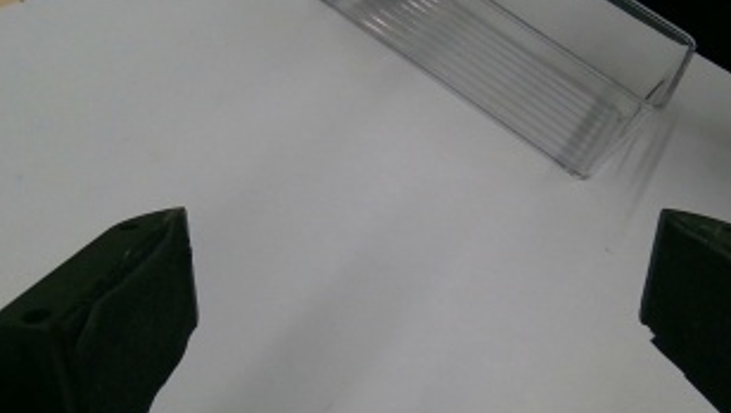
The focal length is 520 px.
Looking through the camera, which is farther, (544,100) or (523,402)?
(544,100)

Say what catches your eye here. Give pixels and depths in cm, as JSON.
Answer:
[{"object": "tray", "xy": [499, 48], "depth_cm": 40.8}]

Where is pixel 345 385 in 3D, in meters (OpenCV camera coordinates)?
(-0.009, 0.084, 0.238)

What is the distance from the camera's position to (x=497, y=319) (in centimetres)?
27.6

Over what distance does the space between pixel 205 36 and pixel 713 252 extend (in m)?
0.33

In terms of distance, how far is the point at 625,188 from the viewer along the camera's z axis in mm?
355

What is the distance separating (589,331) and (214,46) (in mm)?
291

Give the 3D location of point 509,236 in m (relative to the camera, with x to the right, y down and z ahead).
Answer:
(0.087, 0.018, 0.310)

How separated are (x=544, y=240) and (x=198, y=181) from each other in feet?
0.68

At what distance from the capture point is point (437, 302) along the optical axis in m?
0.27

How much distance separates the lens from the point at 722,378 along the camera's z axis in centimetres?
7.5

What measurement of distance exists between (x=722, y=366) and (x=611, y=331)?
0.23m

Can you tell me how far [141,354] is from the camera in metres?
0.08

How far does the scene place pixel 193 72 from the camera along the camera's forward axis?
12.87 inches

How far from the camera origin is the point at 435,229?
30.1cm

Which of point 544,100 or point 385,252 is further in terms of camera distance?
point 544,100

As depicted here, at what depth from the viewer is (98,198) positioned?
26.6 centimetres

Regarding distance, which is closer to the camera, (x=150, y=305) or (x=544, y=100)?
(x=150, y=305)
